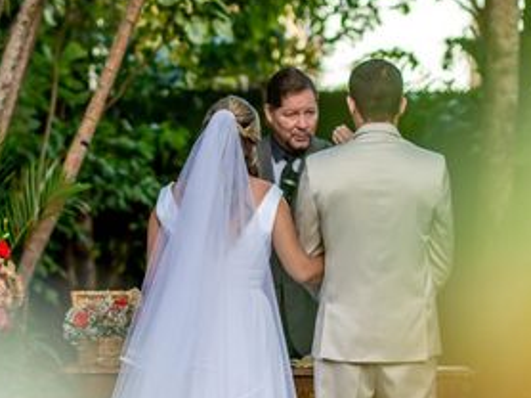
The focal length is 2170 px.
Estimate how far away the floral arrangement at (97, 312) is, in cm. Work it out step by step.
Opposite edges: (64, 317), (134, 313)
Real size ≈ 28.0 cm
Apparent size = √((134 − 64)² + (317 − 313)²) = 70 px
Depth = focal length × real size ÷ apparent size = 2170 × 28.0 ÷ 70 = 868.0 cm
